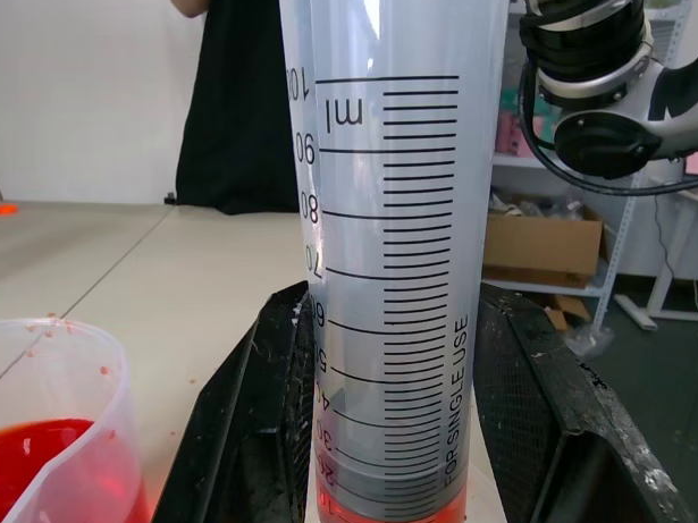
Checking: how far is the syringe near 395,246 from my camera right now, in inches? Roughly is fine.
About 3 in.

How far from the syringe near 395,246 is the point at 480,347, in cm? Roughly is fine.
I get 3 cm.

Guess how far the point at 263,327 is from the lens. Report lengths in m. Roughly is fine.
It's roughly 0.07 m from the lens.

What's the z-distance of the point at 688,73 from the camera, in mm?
272 mm, roughly.

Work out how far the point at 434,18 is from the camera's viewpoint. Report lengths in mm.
Somewhere near 63 mm.

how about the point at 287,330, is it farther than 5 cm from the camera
yes

